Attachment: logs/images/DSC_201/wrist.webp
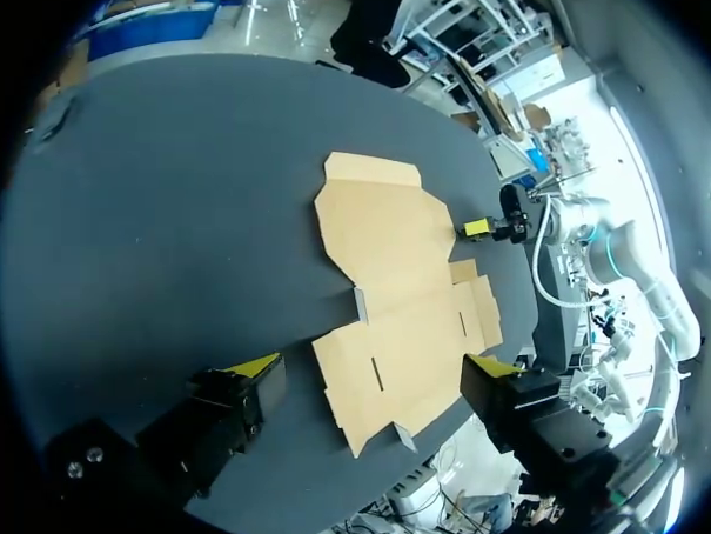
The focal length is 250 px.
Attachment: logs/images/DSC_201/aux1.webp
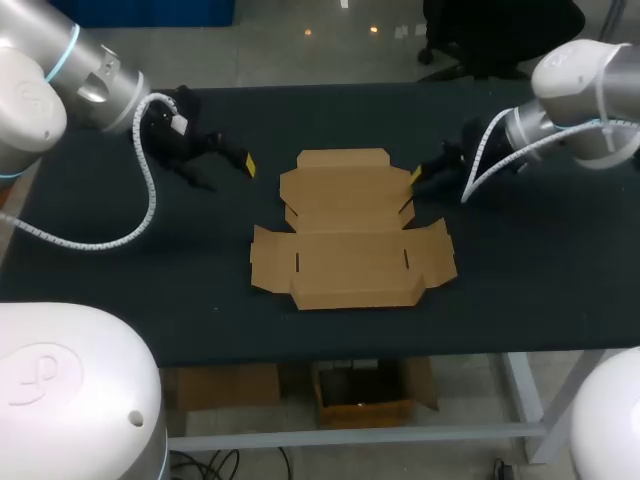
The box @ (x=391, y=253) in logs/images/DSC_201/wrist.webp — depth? 33.1 cm
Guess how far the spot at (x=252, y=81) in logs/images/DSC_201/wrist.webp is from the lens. 27.0 cm
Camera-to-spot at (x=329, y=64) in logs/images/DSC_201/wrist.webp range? 135.8 cm
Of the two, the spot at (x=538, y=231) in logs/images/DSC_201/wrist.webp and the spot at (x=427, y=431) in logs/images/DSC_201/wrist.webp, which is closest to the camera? The spot at (x=427, y=431) in logs/images/DSC_201/wrist.webp
